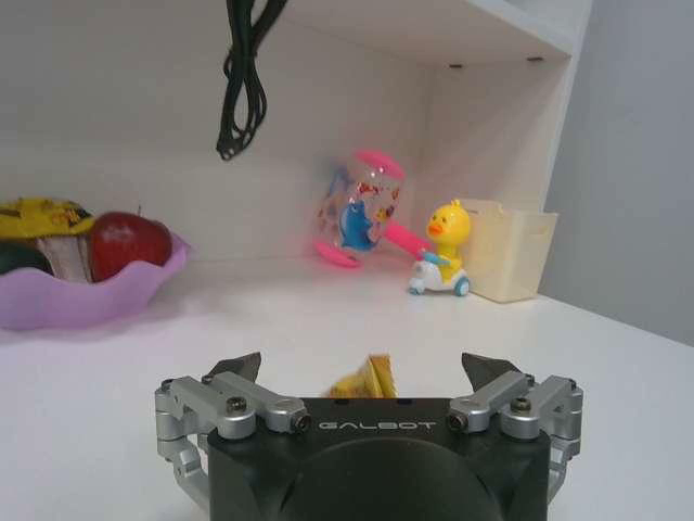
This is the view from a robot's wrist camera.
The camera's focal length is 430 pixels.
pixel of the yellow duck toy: (442, 250)
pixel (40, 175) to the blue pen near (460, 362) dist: not visible
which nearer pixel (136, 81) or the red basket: not in the image
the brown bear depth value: no brown bear in this image
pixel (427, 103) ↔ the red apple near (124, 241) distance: 59.0 cm
